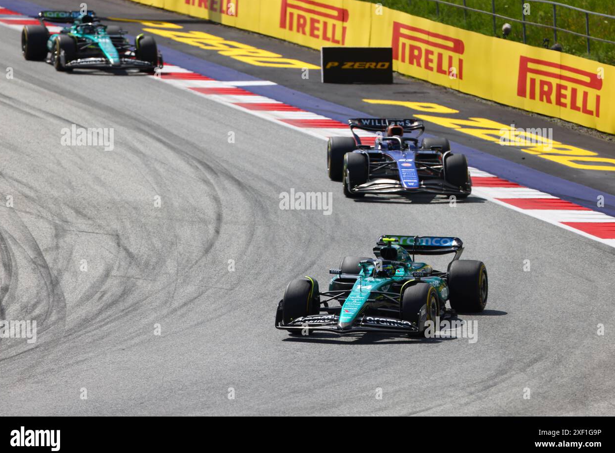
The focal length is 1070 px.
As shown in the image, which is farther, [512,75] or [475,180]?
[512,75]

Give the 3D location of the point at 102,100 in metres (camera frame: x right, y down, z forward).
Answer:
(-4.93, -3.02, 25.66)

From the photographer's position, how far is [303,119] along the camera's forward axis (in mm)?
25434

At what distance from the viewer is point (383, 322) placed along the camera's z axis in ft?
38.9

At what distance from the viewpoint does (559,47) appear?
26223 mm

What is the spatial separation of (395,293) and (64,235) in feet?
21.4

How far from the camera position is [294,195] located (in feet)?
63.9

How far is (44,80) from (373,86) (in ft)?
28.7

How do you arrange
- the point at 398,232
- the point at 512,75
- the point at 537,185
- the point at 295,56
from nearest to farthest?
the point at 398,232
the point at 537,185
the point at 512,75
the point at 295,56

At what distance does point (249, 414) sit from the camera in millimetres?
9666

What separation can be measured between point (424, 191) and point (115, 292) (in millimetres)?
6837

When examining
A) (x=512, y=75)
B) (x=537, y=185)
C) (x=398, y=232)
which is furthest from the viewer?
(x=512, y=75)

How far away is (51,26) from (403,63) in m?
11.5

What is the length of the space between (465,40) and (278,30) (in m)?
7.70

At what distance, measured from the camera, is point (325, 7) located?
31.8m

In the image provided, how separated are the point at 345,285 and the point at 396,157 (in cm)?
701

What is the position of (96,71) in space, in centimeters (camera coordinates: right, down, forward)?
(-576, -423, 2911)

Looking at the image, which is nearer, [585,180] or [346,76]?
[585,180]

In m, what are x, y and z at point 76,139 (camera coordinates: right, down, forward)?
(-4.84, -1.83, 22.40)

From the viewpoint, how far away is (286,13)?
109ft

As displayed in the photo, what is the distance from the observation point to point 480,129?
25.4m

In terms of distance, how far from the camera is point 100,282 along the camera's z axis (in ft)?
48.6
